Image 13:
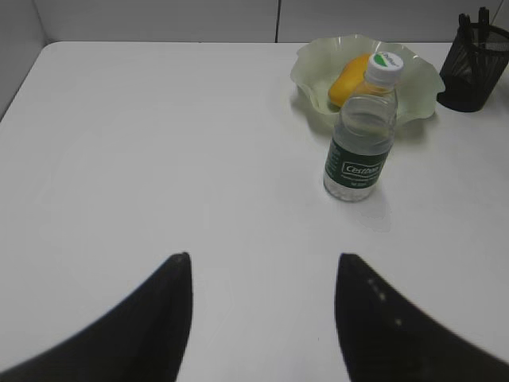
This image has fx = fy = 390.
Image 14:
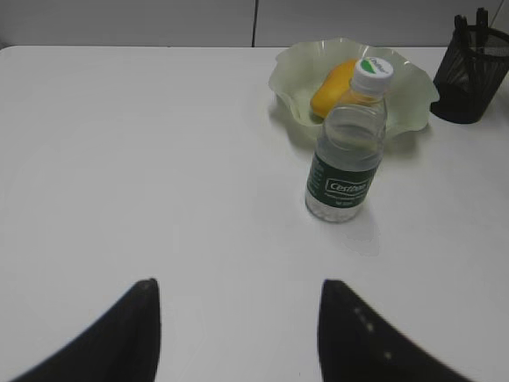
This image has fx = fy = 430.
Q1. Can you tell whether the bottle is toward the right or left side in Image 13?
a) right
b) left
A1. a) right

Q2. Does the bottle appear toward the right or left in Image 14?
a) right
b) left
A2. a) right

